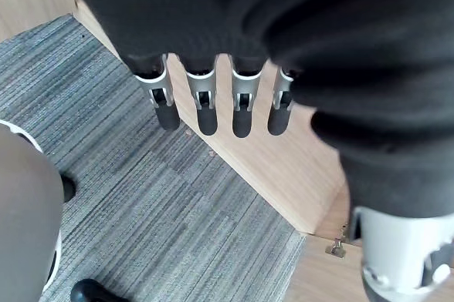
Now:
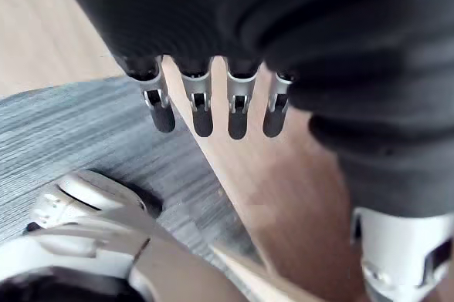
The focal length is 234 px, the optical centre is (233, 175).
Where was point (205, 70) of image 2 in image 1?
on the gripper
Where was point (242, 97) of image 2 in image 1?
on the gripper
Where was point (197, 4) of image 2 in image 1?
on the gripper
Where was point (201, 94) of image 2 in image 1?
on the gripper
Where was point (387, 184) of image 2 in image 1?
on the gripper
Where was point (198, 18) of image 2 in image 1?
on the gripper
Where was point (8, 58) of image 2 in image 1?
out of view
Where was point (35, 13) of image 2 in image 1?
out of view
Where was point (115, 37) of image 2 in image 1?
on the gripper
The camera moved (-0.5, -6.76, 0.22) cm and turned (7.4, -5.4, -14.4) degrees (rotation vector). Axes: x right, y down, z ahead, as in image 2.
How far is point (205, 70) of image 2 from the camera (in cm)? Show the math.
Same point in image 1: it moves with the camera, so can't triangulate
Depth by eye ~ 12.8 cm
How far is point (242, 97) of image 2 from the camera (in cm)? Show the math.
Same point in image 1: it moves with the camera, so can't triangulate
Depth by eye ~ 14.5 cm
